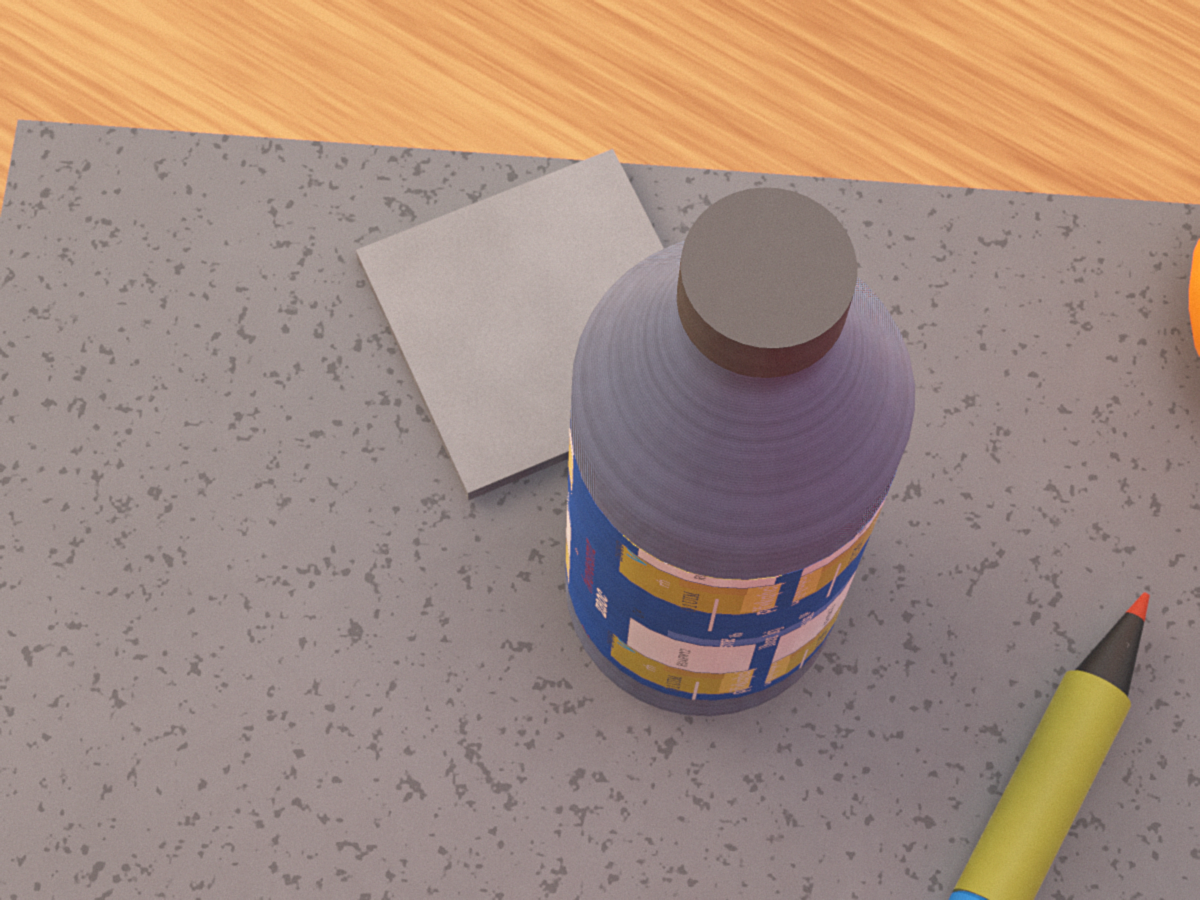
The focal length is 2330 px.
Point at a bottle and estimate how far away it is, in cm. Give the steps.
Position in the image: (730, 454)
Opposite edges: (572, 388), (879, 510)
Span in pixels = √((879 − 572)² + (510 − 388)²) = 330 px
Actual span ≈ 6.3 cm
Distance = focal length × actual span ÷ span in pixels = 2330 × 6.3 ÷ 330 = 44.5 cm
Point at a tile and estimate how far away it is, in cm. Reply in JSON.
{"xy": [507, 311], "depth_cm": 57.8}
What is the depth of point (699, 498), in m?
0.427
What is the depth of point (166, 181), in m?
0.595
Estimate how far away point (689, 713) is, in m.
0.547
